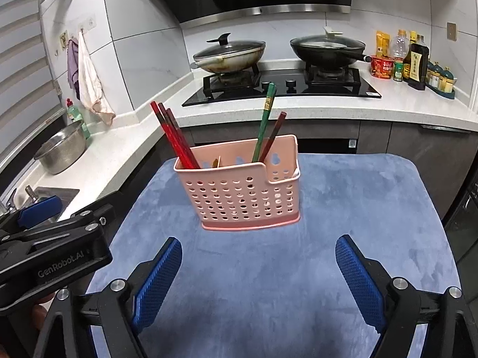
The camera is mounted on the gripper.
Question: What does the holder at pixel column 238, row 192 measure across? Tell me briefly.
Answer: Around 18.1 centimeters, I'd say.

